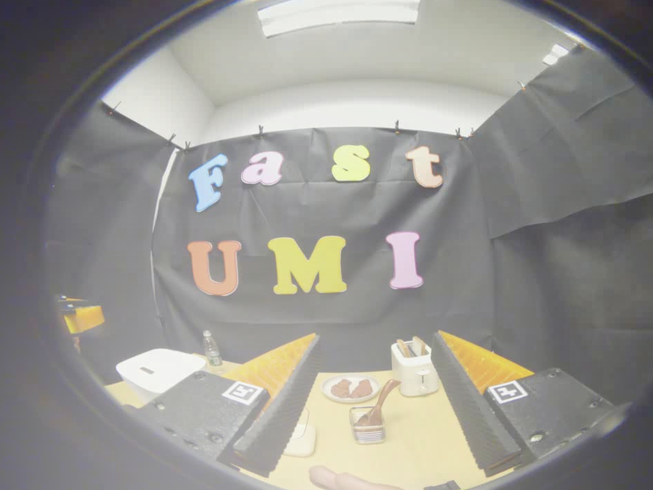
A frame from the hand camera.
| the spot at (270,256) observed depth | 41.6 in |
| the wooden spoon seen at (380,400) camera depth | 15.2 in |
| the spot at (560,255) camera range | 18.3 in |
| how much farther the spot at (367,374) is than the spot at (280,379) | 23.9 in |
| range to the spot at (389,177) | 43.7 in |
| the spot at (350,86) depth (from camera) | 59.4 in |
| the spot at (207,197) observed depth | 42.2 in |
